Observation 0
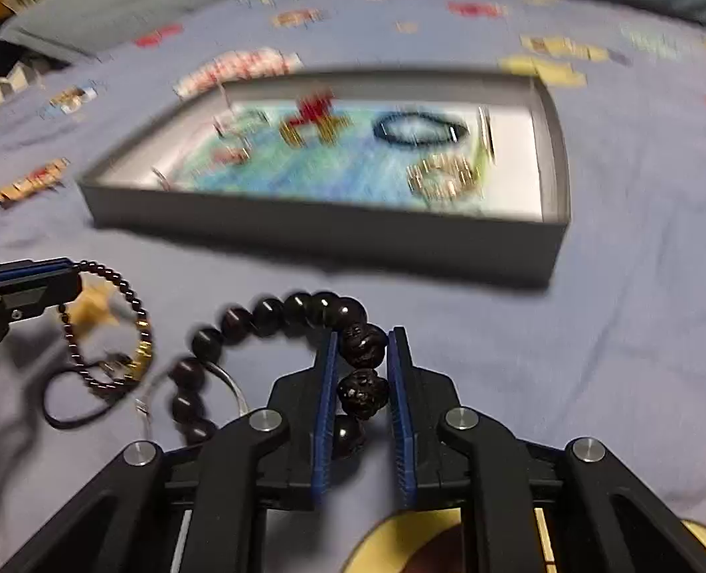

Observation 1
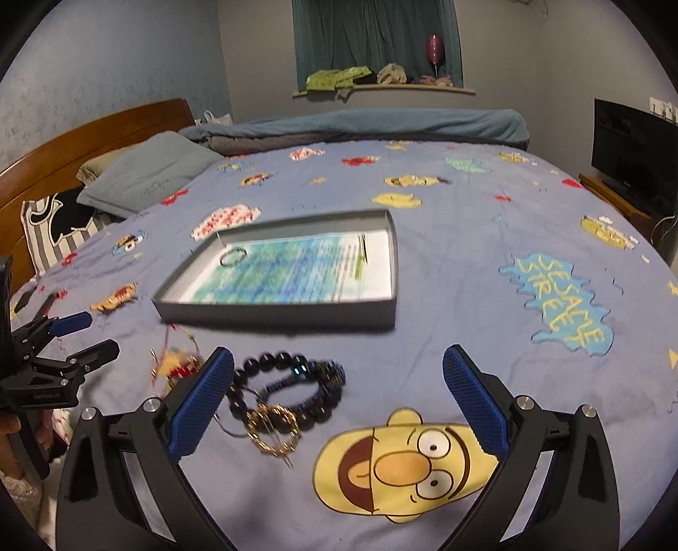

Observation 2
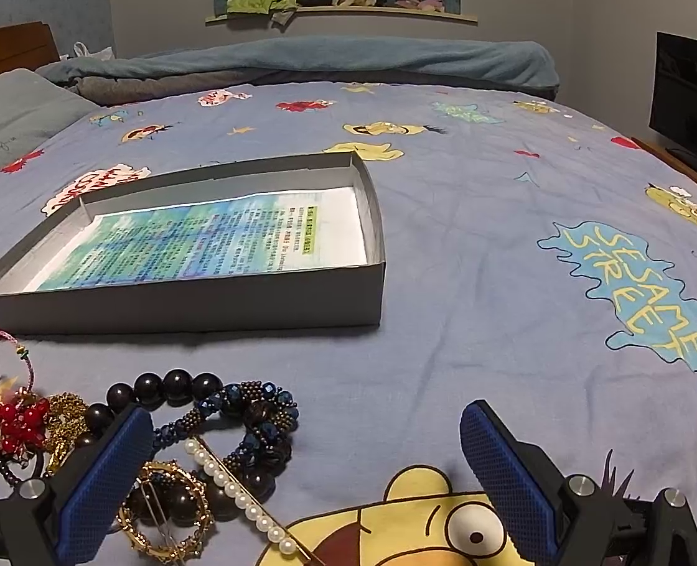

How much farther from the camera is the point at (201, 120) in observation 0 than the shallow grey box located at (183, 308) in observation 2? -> 6.1in.
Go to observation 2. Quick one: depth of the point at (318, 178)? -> ~13.3in.
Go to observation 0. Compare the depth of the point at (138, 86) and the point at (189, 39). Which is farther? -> The point at (189, 39).
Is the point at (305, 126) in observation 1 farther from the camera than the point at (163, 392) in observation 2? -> Yep.
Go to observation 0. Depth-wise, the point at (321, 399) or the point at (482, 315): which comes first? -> The point at (321, 399).
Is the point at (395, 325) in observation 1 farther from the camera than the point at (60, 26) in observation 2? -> Nope.
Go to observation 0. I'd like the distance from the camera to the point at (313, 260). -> ~7.6in.
